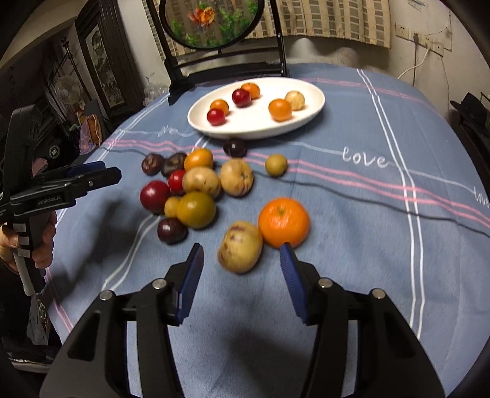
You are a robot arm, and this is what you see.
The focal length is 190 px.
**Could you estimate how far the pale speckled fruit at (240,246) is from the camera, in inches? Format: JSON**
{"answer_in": 5.5}

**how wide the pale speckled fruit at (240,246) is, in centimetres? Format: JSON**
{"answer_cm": 3.3}

